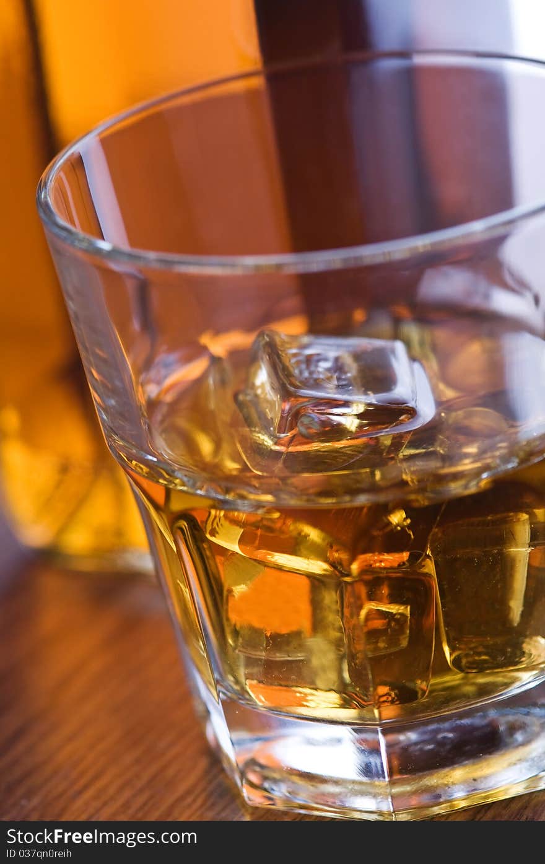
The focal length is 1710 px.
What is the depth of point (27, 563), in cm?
31.0
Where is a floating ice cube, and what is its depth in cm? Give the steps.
Location: (327, 389)
Edges: (236, 397), (424, 376)
Apparent size = sqrt((424 - 236)^2 + (397 - 376)^2) = 189 px
Physical size: about 2.8 cm
Distance from the camera = focal length * physical size / apparent size = 1710 * 2.8 / 189 = 25.3 cm
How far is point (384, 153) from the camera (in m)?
0.277
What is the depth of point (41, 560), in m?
0.311
